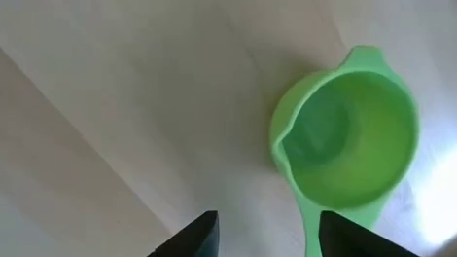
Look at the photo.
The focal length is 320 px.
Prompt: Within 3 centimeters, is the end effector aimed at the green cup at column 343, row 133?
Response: no

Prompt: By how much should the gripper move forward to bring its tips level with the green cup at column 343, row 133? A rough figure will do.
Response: Still 0.07 meters.

